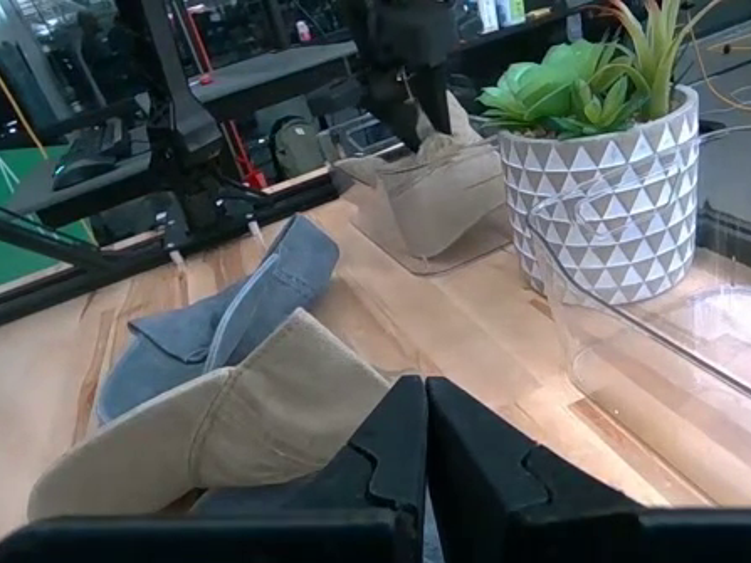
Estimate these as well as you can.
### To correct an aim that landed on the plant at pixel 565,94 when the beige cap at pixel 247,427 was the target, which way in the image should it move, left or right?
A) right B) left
B) left

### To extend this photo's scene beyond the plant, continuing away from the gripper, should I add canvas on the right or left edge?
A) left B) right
B) right

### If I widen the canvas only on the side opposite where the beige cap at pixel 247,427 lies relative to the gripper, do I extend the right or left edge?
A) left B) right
B) right

